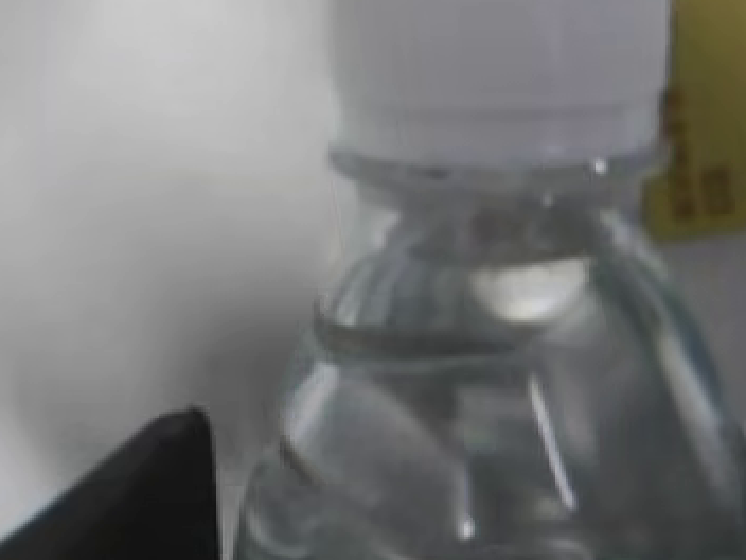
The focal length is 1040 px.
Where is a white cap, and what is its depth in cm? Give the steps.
Position in the image: (471, 58)
Edge pixels: (335, 59), (665, 62)
Apparent size = √((665 - 335)² + (62 - 59)²) = 330 px
True size ≈ 3.9 cm
Depth = focal length · true size / apparent size = 1040 · 3.9 / 330 = 12.3 cm
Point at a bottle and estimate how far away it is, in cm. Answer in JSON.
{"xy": [503, 554], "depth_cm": 10.3}
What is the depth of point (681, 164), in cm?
12.2
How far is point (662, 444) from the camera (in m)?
0.12
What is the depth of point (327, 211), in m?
0.13
